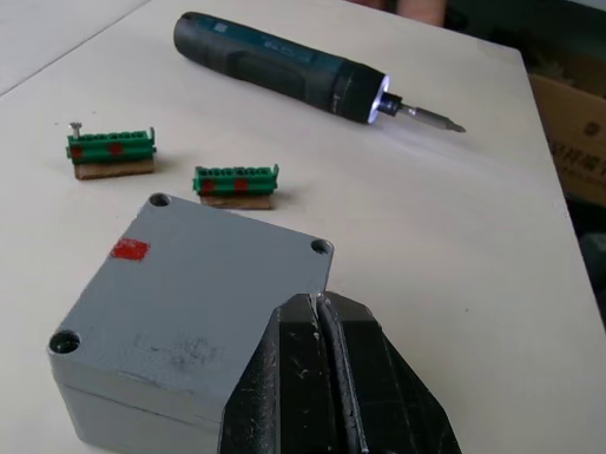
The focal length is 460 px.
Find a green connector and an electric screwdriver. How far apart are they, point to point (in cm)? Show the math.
Green connector: at (230, 181), depth ~ 25.6 cm
Electric screwdriver: at (348, 89), depth ~ 32.5 cm
Difference in the image plane ~ 11.1 cm
Depth difference = 32.5 - 25.6 = 6.9 cm
Straight-line distance = sqrt(difference in the image plane**2 + depth difference**2) = sqrt(11.1**2 + 6.9**2) = 13.1 cm
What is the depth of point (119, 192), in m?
0.248
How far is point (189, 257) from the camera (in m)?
0.155
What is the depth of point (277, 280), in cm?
15.3
